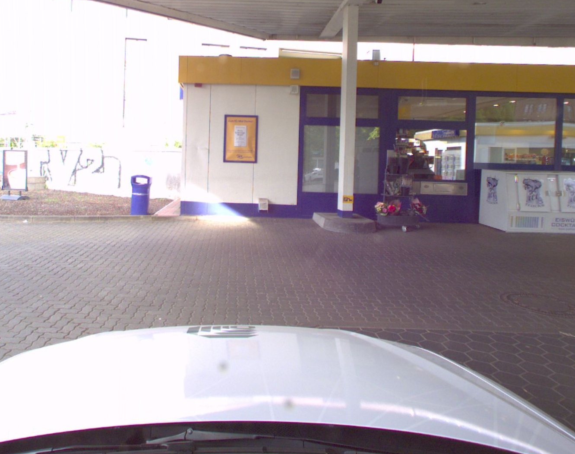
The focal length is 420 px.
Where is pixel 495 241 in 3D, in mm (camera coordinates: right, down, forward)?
(3541, 187, 8203)

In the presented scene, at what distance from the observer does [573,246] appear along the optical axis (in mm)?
8205

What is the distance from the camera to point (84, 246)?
6587 millimetres

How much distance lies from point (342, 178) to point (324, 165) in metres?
1.02

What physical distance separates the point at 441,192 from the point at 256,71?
4.86m

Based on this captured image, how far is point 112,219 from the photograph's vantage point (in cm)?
897

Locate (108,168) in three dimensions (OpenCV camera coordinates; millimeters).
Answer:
(-6901, -2144, 15021)

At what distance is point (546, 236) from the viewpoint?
29.6 ft

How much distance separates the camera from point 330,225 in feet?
27.5

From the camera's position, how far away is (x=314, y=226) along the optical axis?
858cm

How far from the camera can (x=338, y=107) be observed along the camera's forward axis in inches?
363

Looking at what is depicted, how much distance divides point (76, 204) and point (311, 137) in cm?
667

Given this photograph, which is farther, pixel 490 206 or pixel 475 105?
pixel 475 105

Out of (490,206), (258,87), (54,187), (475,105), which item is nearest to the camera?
(258,87)

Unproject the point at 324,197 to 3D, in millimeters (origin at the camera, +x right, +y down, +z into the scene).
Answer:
(762, -673, 9595)

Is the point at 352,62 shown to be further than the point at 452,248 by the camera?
Yes

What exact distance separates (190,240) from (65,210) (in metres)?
4.48

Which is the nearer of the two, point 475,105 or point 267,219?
point 267,219

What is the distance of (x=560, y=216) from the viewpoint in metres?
9.32

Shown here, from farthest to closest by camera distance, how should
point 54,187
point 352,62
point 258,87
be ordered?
point 54,187 → point 258,87 → point 352,62

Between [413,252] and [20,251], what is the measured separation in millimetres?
6250

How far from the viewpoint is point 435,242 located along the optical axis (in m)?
7.84

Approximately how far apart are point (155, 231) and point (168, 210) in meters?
2.03
